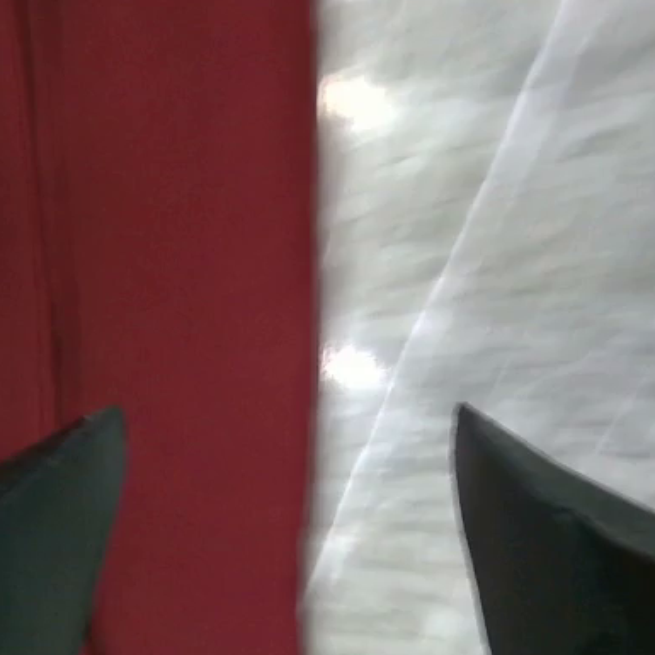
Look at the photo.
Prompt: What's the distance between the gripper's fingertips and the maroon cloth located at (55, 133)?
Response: About 16.0 centimetres

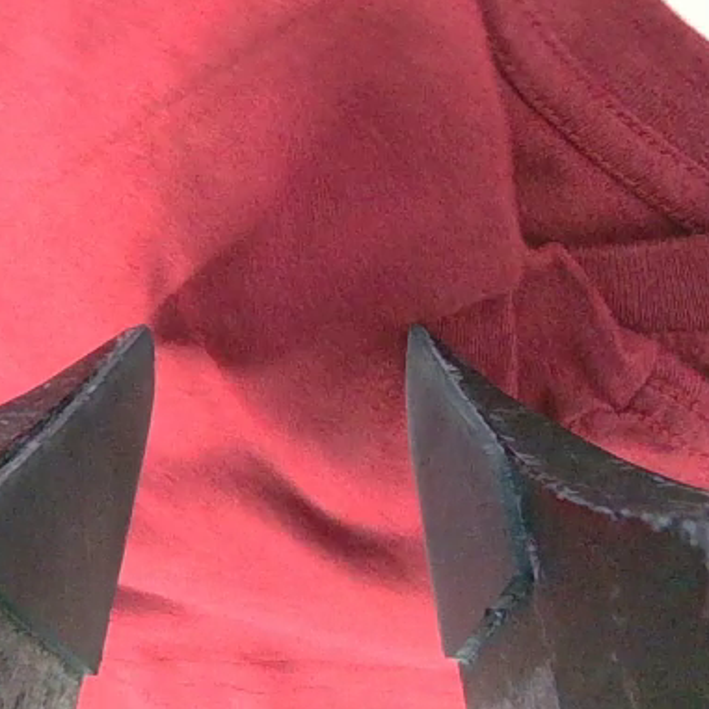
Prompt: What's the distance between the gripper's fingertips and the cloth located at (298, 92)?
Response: About 5.2 centimetres

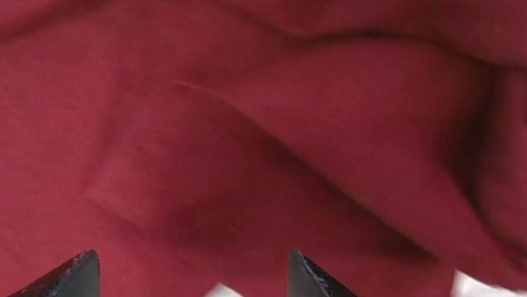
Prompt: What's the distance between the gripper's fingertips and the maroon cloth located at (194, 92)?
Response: About 5.8 centimetres

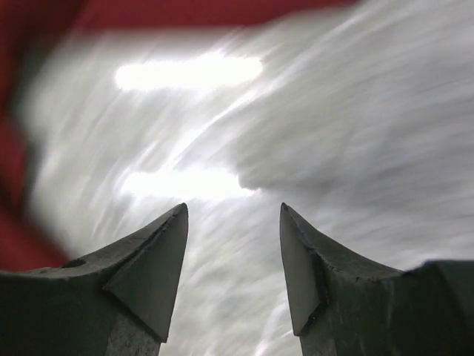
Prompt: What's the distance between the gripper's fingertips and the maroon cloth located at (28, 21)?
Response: About 18.5 centimetres

